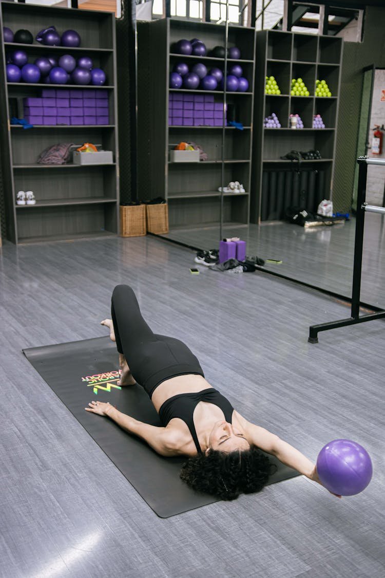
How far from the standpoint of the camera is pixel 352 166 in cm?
432

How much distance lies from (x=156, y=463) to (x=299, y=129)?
19.4 ft

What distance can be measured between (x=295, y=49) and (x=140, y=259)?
319cm

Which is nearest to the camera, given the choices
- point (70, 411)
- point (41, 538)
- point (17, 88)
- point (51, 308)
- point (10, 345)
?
point (41, 538)

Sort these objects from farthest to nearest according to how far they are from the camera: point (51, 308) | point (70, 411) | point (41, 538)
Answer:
point (51, 308), point (70, 411), point (41, 538)

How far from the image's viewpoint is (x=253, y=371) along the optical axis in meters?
3.32

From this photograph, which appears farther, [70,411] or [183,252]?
[183,252]

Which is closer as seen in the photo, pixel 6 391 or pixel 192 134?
pixel 6 391

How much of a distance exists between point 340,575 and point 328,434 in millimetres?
861

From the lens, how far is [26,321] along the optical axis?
13.3 ft

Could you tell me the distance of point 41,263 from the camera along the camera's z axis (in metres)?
5.69

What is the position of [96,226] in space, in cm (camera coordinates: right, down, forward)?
(-120, -78, 725)

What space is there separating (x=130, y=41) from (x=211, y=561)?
6.14m

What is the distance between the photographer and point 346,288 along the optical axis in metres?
4.89

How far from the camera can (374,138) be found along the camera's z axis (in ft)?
12.8

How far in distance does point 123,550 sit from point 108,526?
14cm

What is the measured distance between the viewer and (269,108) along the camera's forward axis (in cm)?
746

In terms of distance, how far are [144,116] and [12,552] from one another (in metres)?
6.04

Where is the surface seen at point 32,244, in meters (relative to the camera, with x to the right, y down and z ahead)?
(-1.81, -0.50, 6.52)

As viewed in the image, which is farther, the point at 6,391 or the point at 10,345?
the point at 10,345

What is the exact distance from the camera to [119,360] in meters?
3.12

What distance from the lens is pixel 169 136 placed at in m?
7.07

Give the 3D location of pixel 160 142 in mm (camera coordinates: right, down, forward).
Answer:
(-386, -1765, 6930)
